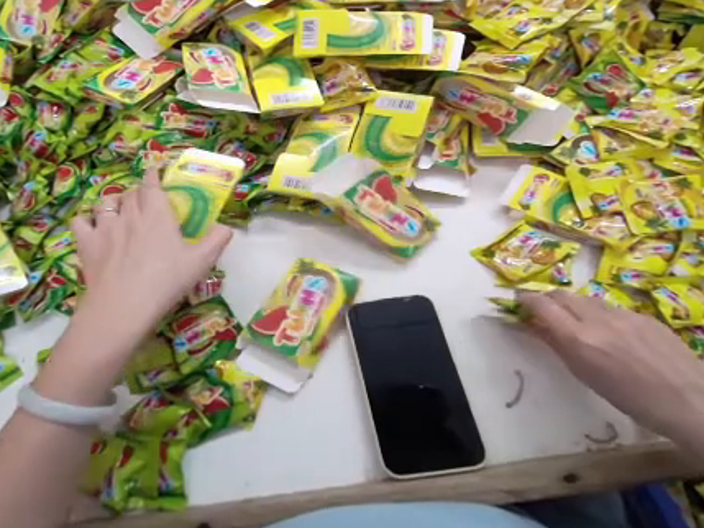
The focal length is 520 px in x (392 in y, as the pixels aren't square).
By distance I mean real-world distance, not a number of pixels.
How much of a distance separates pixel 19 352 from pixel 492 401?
37.4 centimetres

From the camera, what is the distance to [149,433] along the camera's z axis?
41.4cm

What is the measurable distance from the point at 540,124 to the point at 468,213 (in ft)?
0.39

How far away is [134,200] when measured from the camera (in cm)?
37.0

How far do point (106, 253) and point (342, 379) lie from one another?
216 mm

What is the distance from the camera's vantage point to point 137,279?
34.0 cm

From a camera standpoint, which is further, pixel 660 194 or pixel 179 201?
pixel 660 194

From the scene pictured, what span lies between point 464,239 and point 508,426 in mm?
182

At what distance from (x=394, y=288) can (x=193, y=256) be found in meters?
0.18

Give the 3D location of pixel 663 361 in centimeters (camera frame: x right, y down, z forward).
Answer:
(17.8, 6.8, 34.7)

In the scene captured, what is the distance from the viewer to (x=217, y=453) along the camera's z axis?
1.418 feet

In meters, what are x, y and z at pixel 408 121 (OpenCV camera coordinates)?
(0.049, -0.158, 0.425)

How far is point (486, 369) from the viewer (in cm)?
44.6

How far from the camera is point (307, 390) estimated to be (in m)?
0.44

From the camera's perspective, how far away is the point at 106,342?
1.103ft

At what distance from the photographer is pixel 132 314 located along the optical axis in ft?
1.11

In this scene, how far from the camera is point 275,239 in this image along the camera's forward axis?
0.48 meters

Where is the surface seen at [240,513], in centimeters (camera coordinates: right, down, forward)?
(-7.5, 20.4, 39.6)

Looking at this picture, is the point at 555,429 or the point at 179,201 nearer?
the point at 179,201

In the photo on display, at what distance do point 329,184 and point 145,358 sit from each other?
231 millimetres
